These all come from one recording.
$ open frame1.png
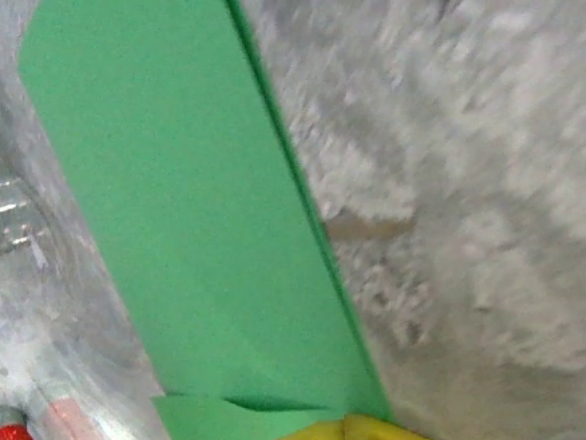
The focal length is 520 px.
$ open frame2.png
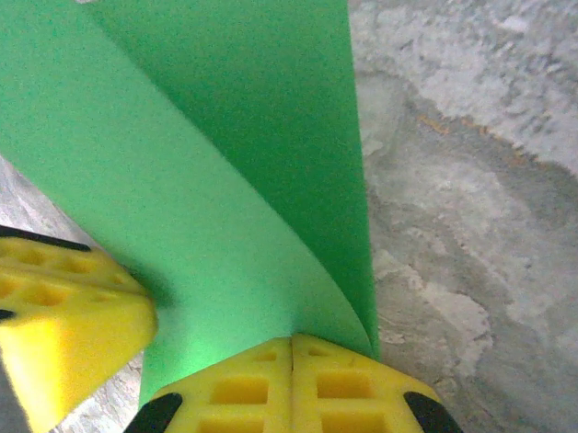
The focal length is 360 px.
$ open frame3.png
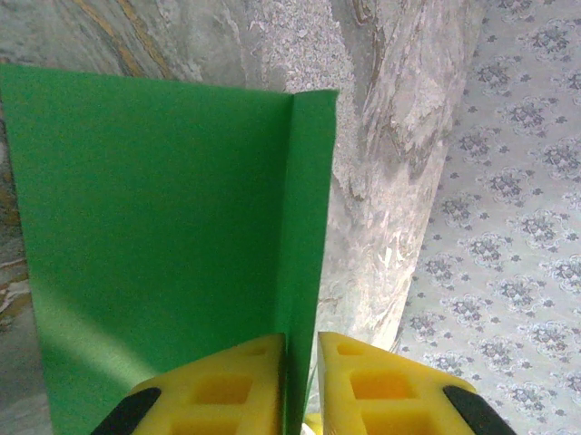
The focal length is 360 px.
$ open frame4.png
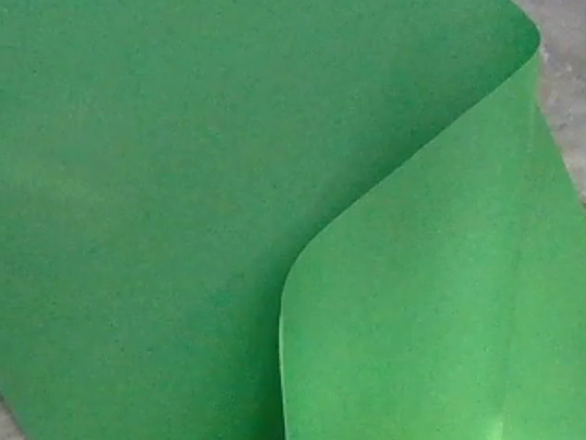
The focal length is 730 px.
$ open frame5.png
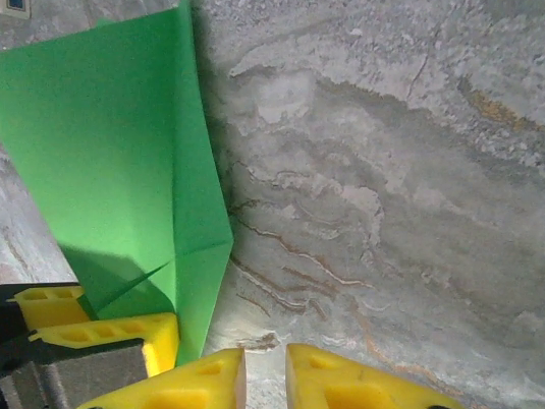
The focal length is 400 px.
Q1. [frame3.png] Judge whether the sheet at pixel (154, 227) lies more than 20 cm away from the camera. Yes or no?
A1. No

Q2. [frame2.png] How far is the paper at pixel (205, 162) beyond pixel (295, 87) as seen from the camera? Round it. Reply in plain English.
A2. 2 cm.

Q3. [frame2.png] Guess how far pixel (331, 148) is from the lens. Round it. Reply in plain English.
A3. Roughly 7 cm.

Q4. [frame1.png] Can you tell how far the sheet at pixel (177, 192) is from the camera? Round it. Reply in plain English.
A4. 12 cm from the camera.

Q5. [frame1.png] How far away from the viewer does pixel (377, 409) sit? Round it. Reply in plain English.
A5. About 8 cm from the camera.

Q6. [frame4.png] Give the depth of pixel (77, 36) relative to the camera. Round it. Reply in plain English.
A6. Estimated at 9 cm.

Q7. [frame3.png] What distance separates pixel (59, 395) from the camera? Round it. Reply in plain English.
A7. Somewhere near 9 cm.

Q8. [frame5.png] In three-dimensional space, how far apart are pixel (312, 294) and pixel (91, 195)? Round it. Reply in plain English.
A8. roughly 9 cm

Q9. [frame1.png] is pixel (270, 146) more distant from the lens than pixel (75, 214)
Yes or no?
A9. No

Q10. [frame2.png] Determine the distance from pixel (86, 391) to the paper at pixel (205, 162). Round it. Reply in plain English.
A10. Straight line: 7 cm.

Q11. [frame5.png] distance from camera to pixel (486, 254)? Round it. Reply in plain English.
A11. The depth is 10 cm.

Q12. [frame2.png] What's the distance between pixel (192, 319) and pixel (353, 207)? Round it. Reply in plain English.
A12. About 7 cm, straight-line.

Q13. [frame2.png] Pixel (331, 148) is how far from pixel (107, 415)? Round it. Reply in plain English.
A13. Just about 22 cm.

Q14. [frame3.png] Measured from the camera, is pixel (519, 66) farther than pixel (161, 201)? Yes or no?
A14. Yes

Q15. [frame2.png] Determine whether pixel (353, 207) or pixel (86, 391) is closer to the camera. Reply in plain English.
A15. It's pixel (353, 207).

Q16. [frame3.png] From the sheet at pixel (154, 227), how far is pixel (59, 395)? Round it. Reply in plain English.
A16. approx 5 cm

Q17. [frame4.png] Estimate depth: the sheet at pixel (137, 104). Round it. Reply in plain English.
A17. 9 cm, roughly.

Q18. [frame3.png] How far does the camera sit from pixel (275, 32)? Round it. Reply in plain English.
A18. 12 cm or so.

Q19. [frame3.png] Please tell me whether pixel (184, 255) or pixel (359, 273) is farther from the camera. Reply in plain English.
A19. Pixel (359, 273) is further away.

